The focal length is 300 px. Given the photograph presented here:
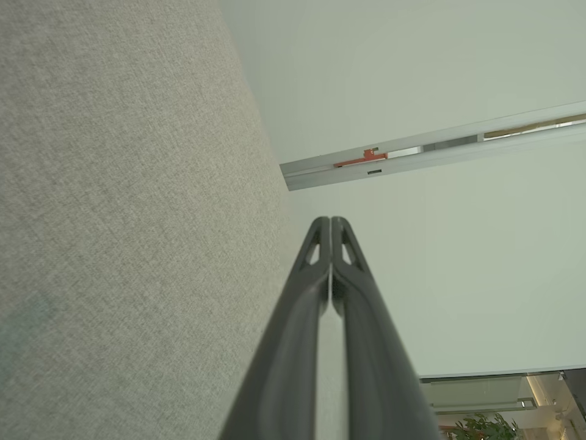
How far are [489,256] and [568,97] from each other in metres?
0.440

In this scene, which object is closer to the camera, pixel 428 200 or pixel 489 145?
pixel 489 145

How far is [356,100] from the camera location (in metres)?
0.652

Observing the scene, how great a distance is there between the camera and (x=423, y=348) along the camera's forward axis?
107.7 centimetres

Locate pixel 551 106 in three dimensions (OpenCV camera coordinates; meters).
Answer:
(0.559, -0.247, 0.574)

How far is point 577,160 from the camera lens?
61.4 centimetres

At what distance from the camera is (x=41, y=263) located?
0.139m

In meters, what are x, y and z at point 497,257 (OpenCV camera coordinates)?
(0.584, 0.108, 0.800)

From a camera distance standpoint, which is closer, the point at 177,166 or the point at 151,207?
the point at 151,207

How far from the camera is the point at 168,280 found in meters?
0.203

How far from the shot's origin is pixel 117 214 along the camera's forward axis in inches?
6.90

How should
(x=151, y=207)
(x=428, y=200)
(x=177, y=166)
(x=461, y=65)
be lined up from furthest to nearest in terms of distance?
(x=428, y=200) → (x=461, y=65) → (x=177, y=166) → (x=151, y=207)

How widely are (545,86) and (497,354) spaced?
932 mm

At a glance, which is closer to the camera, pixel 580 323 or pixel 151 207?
pixel 151 207

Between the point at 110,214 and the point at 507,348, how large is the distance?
50.52 inches

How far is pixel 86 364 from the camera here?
0.498ft

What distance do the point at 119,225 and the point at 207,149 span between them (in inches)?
4.38

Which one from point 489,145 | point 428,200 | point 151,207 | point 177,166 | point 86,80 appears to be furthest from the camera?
point 428,200

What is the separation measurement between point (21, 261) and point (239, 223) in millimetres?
173

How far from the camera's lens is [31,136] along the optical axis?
5.51 inches

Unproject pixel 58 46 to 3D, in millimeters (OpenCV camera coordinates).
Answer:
(-120, -89, 155)

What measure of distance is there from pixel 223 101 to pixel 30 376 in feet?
0.841

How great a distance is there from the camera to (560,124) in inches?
23.56
